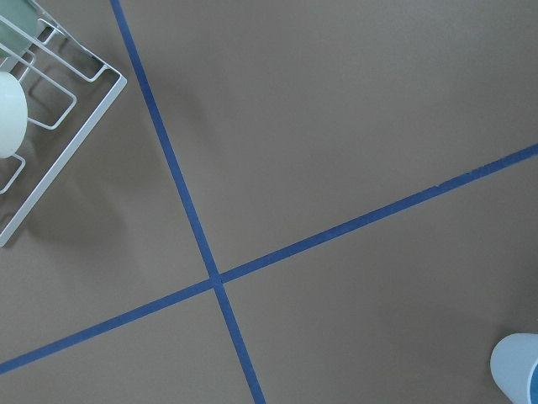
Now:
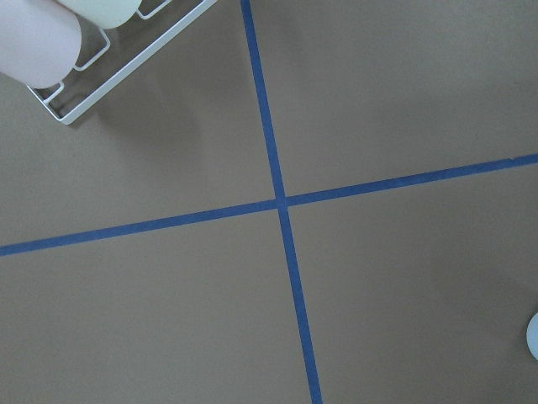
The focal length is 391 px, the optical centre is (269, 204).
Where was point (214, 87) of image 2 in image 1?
[131, 179]
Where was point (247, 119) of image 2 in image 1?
[168, 203]
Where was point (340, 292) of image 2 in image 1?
[291, 360]
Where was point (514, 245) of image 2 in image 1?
[458, 275]
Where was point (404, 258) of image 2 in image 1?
[349, 312]
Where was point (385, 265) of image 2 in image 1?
[331, 323]
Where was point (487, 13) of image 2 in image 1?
[382, 43]
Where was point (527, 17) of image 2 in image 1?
[424, 37]
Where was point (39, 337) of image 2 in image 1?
out of view
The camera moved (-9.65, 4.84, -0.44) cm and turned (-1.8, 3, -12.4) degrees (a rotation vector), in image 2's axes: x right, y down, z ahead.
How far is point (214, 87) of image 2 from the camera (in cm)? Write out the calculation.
Match in image 1: (131, 179)
Lens distortion: small
Without the rotation = (131, 179) rotated by (1.8, -3, 12.4) degrees = (117, 134)
Parallax in x = 117 - 214 = -97 px
Pixels from centre = 117 - 269 = -152 px
Depth = (focal length * move right - pixels from centre * move ahead) / parallax = (391 * (-9.65) - (-152) * (-0.44)) / (-97) = (-3773.15 - 66.88) / (-97) = -3840.03 / (-97) = 39.6 cm
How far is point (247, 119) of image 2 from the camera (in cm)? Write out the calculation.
Match in image 1: (168, 203)
Lens distortion: small
Without the rotation = (168, 203) rotated by (1.8, -3, 12.4) degrees = (150, 166)
Parallax in x = 150 - 247 = -97 px
Pixels from centre = 150 - 269 = -119 px
Depth = (focal length * move right - pixels from centre * move ahead) / parallax = (391 * (-9.65) - (-119) * (-0.44)) / (-97) = (-3773.15 - 52.36) / (-97) = -3825.51 / (-97) = 39.4 cm
